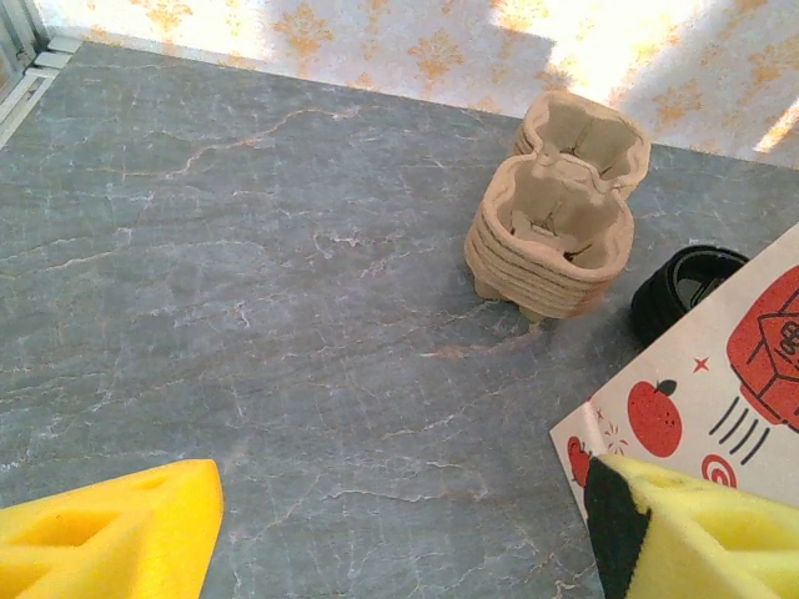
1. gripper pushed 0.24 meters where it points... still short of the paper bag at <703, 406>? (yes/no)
No.
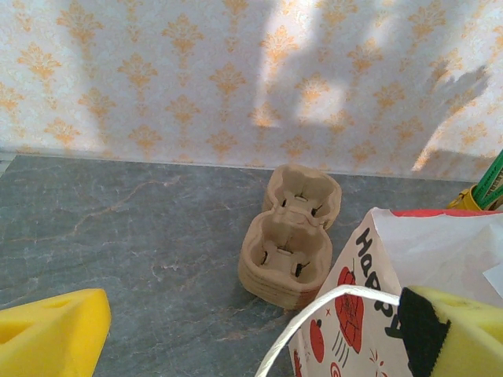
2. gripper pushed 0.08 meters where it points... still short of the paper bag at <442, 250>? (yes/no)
Yes.
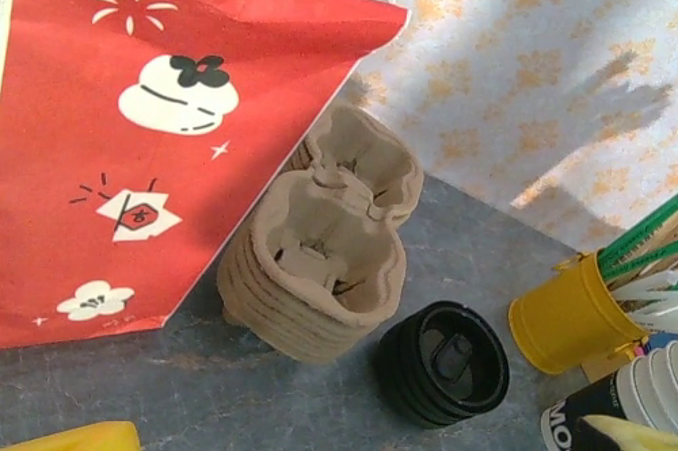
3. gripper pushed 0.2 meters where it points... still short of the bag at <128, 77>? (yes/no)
No.
